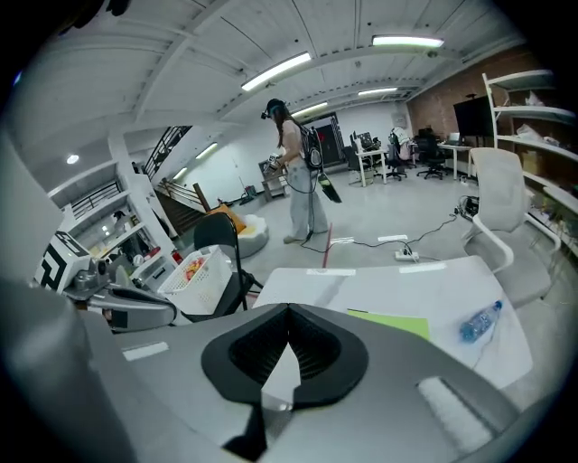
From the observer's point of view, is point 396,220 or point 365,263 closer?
point 365,263

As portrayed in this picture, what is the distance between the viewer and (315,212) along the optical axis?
1.608 metres

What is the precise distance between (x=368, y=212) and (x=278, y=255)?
136.4 cm

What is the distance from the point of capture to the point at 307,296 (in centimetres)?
49.7

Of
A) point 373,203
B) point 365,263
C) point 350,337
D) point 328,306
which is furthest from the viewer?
point 373,203

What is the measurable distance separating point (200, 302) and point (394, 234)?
1.674 meters

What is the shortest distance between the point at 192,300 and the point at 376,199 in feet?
8.604

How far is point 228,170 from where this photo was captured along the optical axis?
4.577 meters

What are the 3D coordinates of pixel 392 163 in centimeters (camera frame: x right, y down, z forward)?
(234.6, -166.1, 245.9)

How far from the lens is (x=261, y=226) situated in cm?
194.4

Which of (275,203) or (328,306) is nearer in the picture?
(328,306)

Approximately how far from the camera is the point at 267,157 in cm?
397.6

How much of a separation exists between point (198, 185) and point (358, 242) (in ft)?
16.082

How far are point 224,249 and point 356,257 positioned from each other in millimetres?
1555

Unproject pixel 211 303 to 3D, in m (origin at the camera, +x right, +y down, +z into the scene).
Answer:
(-0.377, 0.327, 0.576)

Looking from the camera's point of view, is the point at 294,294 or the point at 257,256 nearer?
the point at 294,294

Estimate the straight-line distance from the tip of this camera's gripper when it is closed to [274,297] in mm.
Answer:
481

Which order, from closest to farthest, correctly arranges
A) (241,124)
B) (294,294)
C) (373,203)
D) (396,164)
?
(294,294)
(373,203)
(396,164)
(241,124)

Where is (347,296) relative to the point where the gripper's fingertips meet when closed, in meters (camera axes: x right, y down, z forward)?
(0.212, 0.159, 0.334)

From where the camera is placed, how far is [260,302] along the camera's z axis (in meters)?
0.536

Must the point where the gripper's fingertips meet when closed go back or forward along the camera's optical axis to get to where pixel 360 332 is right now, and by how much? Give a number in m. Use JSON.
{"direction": "back", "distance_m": 0.032}

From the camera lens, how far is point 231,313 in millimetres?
592

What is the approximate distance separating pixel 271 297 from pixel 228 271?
385mm

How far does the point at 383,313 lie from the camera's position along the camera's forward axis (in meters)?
0.338

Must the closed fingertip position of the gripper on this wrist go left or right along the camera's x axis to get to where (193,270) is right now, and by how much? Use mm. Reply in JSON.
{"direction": "left", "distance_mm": 534}

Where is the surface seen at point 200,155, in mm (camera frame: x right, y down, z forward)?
(-3256, -2965, 4047)

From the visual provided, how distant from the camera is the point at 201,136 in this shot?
11.055 ft
